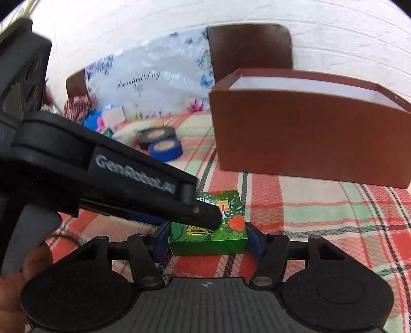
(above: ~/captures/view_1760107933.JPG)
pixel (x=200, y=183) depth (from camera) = 0.23 m.
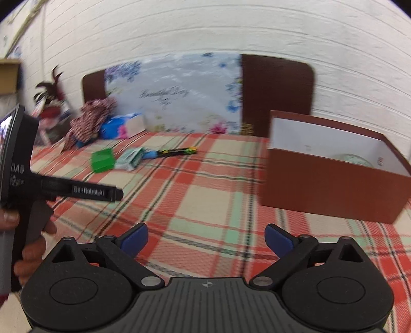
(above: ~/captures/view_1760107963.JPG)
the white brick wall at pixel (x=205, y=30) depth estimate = 0.43 m.
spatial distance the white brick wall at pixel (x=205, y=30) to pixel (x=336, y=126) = 0.44 m.
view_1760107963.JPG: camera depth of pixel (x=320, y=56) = 0.38 m.
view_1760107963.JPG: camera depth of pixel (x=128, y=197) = 0.31 m.
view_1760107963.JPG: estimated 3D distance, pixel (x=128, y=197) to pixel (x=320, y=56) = 0.60 m.
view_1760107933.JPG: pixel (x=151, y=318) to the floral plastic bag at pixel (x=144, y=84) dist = 0.59 m.
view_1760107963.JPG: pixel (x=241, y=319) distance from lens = 0.04 m.
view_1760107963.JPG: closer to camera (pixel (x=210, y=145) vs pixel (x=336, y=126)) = Pixel (x=336, y=126).
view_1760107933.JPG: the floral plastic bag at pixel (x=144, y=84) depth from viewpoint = 0.50 m.
